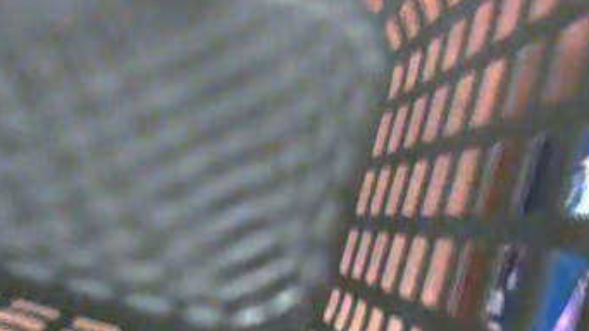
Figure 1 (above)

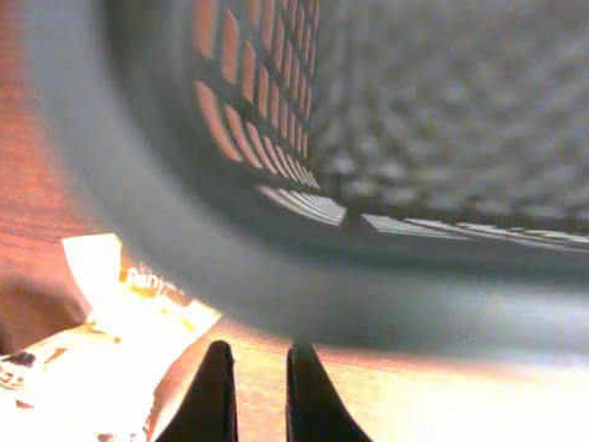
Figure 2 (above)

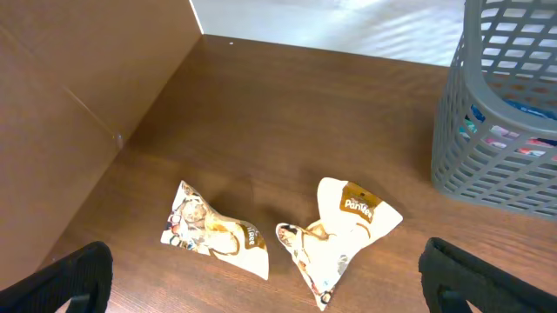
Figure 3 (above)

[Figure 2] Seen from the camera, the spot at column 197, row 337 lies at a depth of 13.0in.
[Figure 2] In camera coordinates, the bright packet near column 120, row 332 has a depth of 12.9in.
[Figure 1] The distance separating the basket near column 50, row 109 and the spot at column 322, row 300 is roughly 7.9in.
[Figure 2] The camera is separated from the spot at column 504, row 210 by 11.9in.
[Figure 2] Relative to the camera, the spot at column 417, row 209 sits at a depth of 12.2in.
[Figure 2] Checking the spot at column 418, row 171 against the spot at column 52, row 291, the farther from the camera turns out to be the spot at column 52, row 291.
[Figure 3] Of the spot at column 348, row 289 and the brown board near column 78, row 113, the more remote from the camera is the brown board near column 78, row 113.
